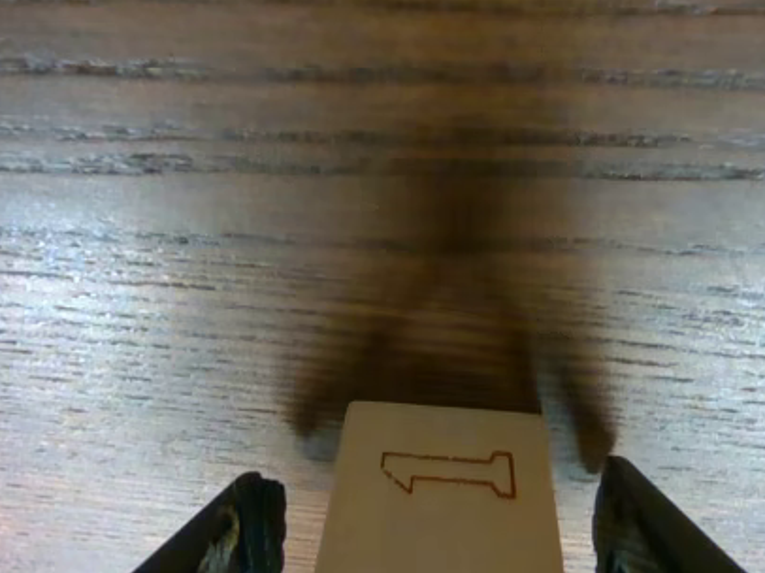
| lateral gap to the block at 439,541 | right 0.4 centimetres |
